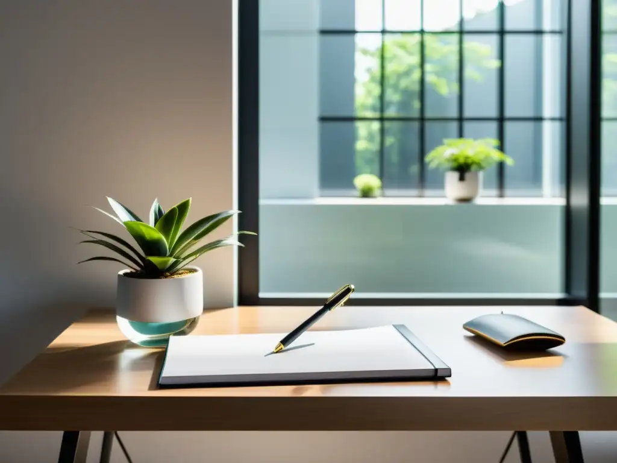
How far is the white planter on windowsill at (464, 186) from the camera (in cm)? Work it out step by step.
Opposite edges: (444, 186), (480, 186)
Real size parallel to the image plane ≈ 11.5 cm
Size in pixels = 480 - 444 = 36 px
Focal length ≈ 620 px
Distance from the camera = focal length · real size / size in pixels = 620 · 11.5 / 36 = 198.1 cm
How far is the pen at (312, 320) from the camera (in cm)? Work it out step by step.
Opposite edges: (276, 353), (353, 285)
Real size parallel to the image plane ≈ 16.3 cm
Size in pixels = √((353 - 276)² + (353 - 285)²) = 103 px
Distance from the camera = focal length · real size / size in pixels = 620 · 16.3 / 103 = 98.1 cm
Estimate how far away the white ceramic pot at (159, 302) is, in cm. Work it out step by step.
Opposite edges: (116, 307), (203, 307)
Real size parallel to the image plane ≈ 14.7 cm
Size in pixels = 203 - 116 = 87 px
Distance from the camera = focal length · real size / size in pixels = 620 · 14.7 / 87 = 104.8 cm
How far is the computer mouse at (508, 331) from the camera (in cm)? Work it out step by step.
Opposite edges: (463, 323), (565, 341)
Real size parallel to the image plane ≈ 17.1 cm
Size in pixels = √((565 - 463)² + (341 - 323)²) = 104 px
Distance from the camera = focal length · real size / size in pixels = 620 · 17.1 / 104 = 101.9 cm
